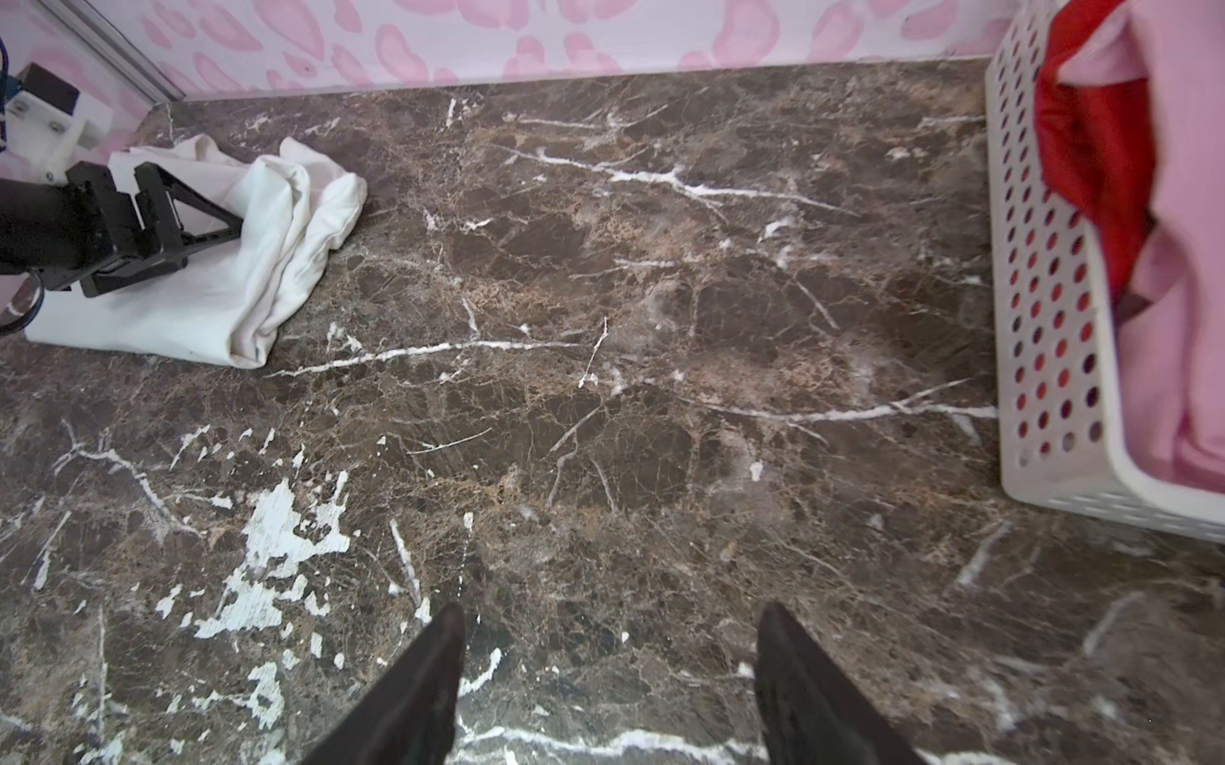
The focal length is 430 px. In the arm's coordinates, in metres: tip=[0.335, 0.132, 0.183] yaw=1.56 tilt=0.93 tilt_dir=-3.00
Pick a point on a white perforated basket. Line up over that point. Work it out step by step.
White perforated basket: pixel (1065, 463)
Where the gripper would land: (667, 616)
Error right in the picture: about 0.184 m
Error up in the picture: about 0.060 m
Picture right, in the arm's axes = (cos(yaw), sin(yaw)) = (cos(1.56), sin(1.56)) = (0.011, 1.000)
Picture up, in the arm's axes = (-sin(yaw), cos(yaw)) = (-1.000, 0.011)
Move = error right * picture right + error up * picture up = 0.184 * (0.011, 1.000) + 0.060 * (-1.000, 0.011) = (-0.058, 0.185) m
Goal = tip + move = (0.335, 0.132) + (-0.058, 0.185) = (0.277, 0.317) m
Length of the move = sqrt((-0.058)^2 + 0.185^2) = 0.194 m
Already lined up (within 0.02 m)? 0.194 >= 0.02, so no
